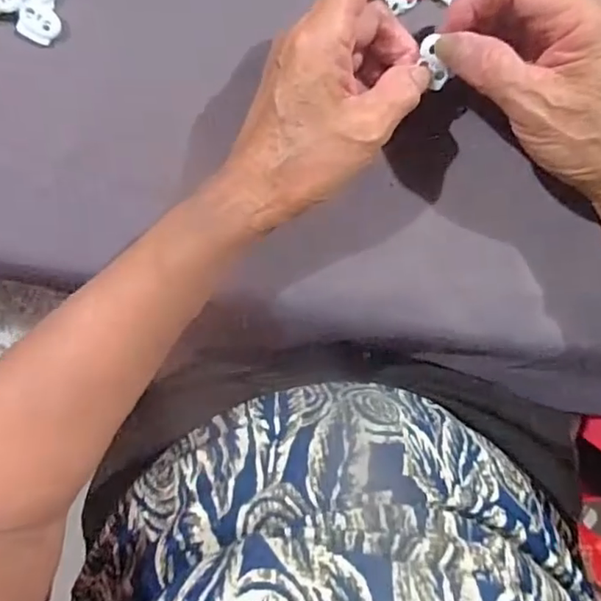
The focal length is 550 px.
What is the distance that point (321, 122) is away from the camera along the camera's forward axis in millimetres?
237

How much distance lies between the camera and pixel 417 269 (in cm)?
31.4

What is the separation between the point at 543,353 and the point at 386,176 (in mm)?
137

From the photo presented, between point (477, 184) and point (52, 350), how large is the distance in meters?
0.242

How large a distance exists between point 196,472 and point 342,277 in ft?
0.499

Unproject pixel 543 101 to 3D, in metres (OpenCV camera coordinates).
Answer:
(0.111, -0.091, 0.242)

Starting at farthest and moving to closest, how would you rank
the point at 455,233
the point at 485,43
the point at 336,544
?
1. the point at 455,233
2. the point at 336,544
3. the point at 485,43

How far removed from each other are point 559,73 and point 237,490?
275mm

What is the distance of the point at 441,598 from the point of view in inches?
9.81

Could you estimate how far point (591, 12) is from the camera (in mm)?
228

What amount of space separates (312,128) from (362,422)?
0.186 metres

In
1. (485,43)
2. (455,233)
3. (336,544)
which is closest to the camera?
(485,43)

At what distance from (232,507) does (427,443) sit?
0.120m

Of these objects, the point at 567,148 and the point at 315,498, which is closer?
the point at 567,148

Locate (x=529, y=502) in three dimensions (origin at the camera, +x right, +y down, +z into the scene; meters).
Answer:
(0.140, 0.121, 0.346)

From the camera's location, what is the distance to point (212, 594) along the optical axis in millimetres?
240

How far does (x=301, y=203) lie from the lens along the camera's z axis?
25.1cm

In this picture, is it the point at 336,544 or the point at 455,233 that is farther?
the point at 455,233

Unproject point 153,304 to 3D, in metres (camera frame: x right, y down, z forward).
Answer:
(-0.069, 0.000, 0.265)

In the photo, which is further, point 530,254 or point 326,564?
point 530,254

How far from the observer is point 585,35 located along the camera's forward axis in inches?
9.09

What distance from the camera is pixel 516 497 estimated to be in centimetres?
34.1

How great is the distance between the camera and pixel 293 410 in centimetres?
36.4
